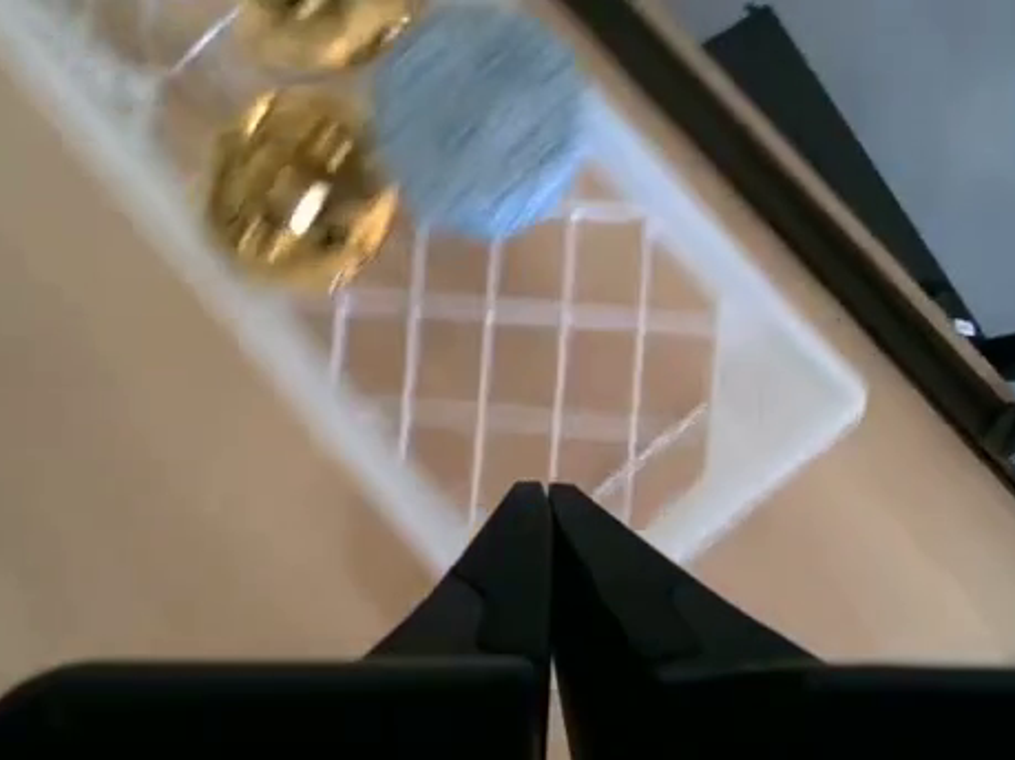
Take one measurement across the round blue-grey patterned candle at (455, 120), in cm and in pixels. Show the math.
Real span ≈ 5.7 cm
Edges: (375, 118), (581, 125)
Apparent span = √((581 - 375)² + (125 - 118)²) = 206 px
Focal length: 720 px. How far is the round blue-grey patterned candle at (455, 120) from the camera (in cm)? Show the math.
Distance = focal length · real span / apparent span = 720 · 5.7 / 206 = 19.9 cm
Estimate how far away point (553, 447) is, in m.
0.235
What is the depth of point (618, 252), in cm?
23.7
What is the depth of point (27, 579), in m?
0.391
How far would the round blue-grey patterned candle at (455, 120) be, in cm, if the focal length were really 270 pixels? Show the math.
Distance = focal length · real span / apparent span = 270 · 5.7 / 206 = 7.5 cm
